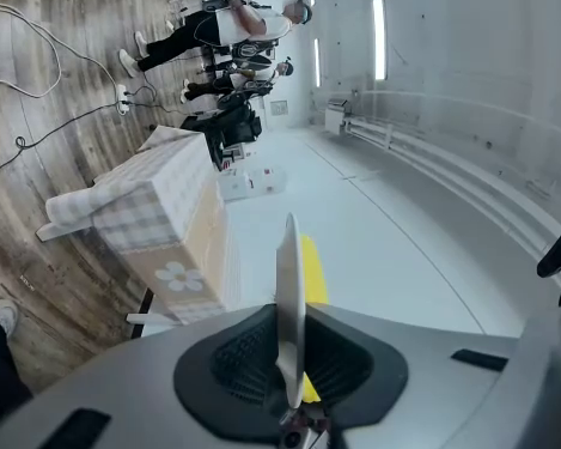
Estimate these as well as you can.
Pick the farther one: pixel [170, 116] or pixel [221, 58].
pixel [221, 58]

So how far away from us is pixel [402, 95] in this picture?
roughly 2.20 m

Estimate the camera's range to pixel [358, 88].
roughly 3.05 m

I want the one farther from the camera, pixel [445, 164] or pixel [187, 109].
pixel [187, 109]

Where along the depth axis is pixel [226, 158], counting from the camera?
roughly 2.63 m

Estimate, in the real 3D scene, the distance from pixel [170, 116] to pixel [226, 158].
roughly 1.02 m

